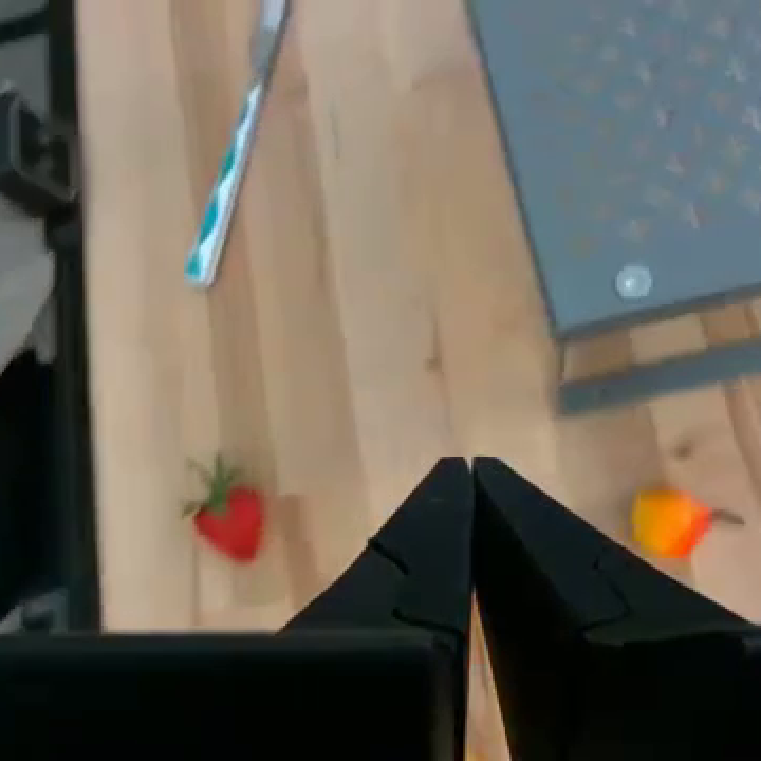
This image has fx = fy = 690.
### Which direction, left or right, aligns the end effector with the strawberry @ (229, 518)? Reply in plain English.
I'm going with left.

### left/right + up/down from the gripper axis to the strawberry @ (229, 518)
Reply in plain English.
Go 0.094 meters left and 0.111 meters down.

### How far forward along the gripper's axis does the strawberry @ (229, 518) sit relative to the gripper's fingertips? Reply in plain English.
That'd be 0.168 meters.

